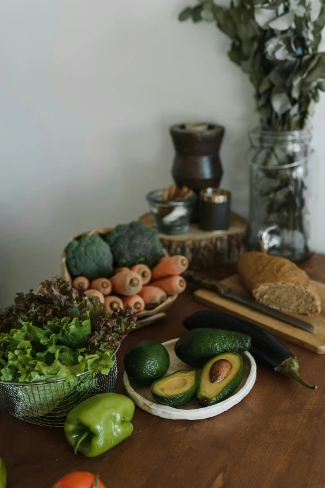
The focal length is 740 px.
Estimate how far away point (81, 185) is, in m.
1.76
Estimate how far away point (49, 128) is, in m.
1.73
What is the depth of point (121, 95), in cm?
162.5
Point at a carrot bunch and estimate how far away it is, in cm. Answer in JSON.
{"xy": [137, 285], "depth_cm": 126.8}
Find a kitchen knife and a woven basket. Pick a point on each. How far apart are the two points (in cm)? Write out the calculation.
Kitchen knife: at (245, 301), depth ≈ 130.2 cm
Woven basket: at (141, 316), depth ≈ 125.9 cm
Offset across the image ≈ 18.4 cm
Depth offset = 130.2 - 125.9 = 4.3 cm
Total distance = √(offset across the image² + depth offset²) = √(18.4² + 4.3²) = 18.9 cm
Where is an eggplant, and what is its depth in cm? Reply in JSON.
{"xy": [259, 341], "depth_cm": 115.1}
